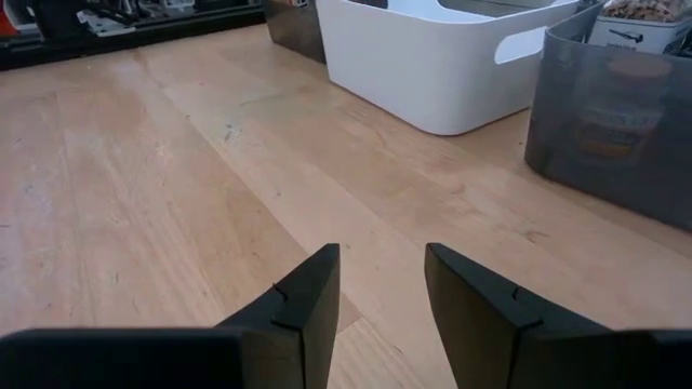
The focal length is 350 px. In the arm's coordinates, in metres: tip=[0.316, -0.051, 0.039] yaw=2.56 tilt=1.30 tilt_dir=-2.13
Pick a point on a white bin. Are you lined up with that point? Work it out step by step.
White bin: pixel (418, 57)
Where the gripper would land if lowered straight down: (385, 342)
Gap right in the picture ~ 0.041 m
Gap up in the picture ~ 0.179 m
Picture right, in the arm's axes = (cos(yaw), sin(yaw)) = (cos(2.56), sin(2.56)) = (-0.836, 0.549)
Picture up, in the arm's axes = (-sin(yaw), cos(yaw)) = (-0.549, -0.836)
Move = gap right * picture right + gap up * picture up = 0.041 * (-0.836, 0.549) + 0.179 * (-0.549, -0.836) = (-0.133, -0.127) m
Target = tip + move = (0.316, -0.051) + (-0.133, -0.127) = (0.183, -0.178) m
Distance to move = sqrt((-0.133)**2 + (-0.127)**2) = 0.184 m
Lined up (within 0.02 m)? 0.184 >= 0.02, so no
